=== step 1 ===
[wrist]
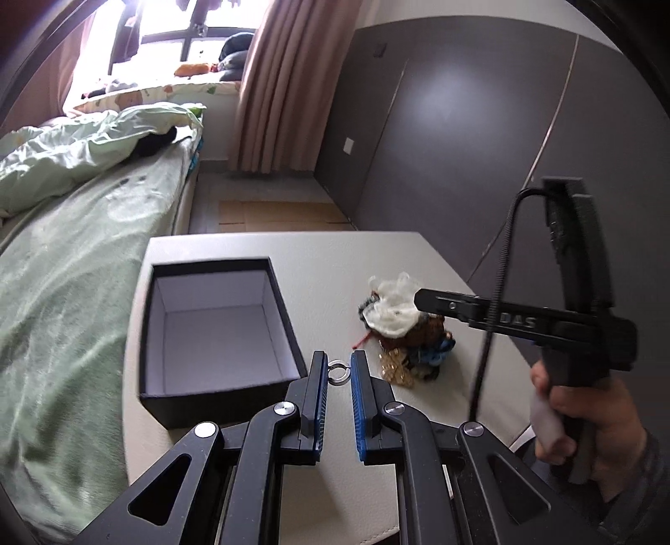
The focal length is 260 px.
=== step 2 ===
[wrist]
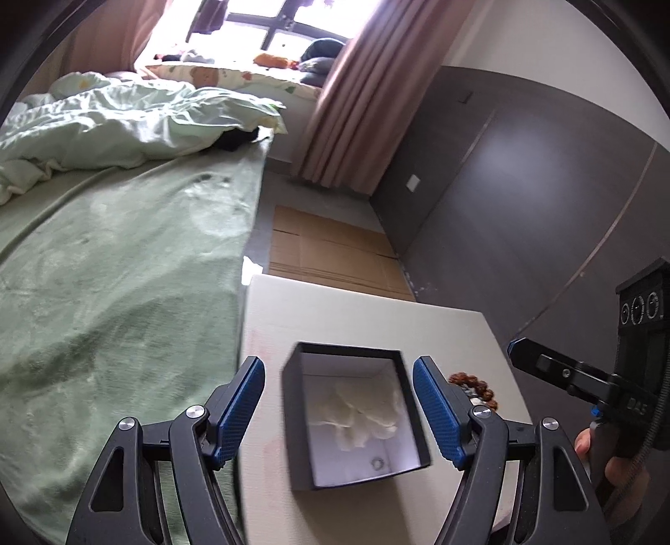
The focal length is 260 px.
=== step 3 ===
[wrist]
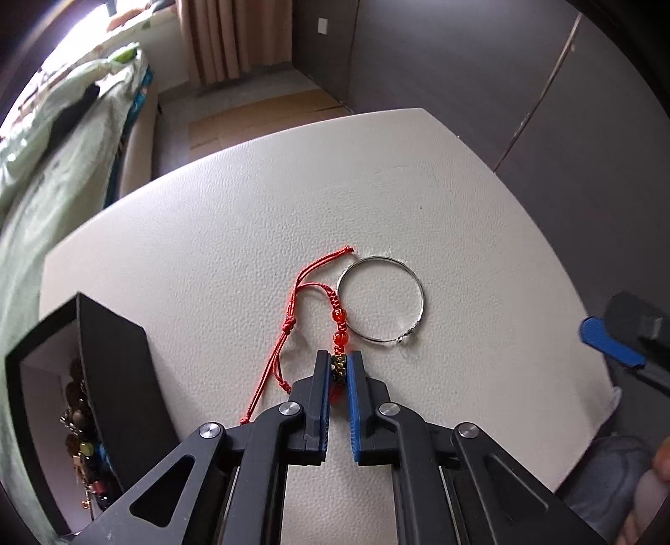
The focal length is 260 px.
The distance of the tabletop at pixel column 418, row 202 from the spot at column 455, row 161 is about 7.2 centimetres.
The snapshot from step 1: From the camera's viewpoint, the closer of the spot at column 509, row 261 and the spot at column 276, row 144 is the spot at column 509, row 261.
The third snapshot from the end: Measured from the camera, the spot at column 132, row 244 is 25.9 centimetres away.
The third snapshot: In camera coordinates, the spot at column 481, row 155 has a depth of 49.5 centimetres.
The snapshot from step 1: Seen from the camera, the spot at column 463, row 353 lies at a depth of 26.3 centimetres.
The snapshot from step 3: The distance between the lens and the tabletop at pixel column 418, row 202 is 16.7 centimetres.
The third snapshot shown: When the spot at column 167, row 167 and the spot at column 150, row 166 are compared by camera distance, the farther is the spot at column 167, row 167.
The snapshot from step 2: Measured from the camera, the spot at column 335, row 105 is 118.8 centimetres away.
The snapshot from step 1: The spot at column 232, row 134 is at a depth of 127.7 centimetres.
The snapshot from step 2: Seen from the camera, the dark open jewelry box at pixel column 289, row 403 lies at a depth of 19.2 centimetres.
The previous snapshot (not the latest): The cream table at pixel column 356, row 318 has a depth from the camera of 32.4 centimetres.
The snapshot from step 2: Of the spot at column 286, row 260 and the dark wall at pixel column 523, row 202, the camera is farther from the spot at column 286, row 260.
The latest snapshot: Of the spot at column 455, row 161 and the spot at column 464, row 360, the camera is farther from the spot at column 455, row 161.
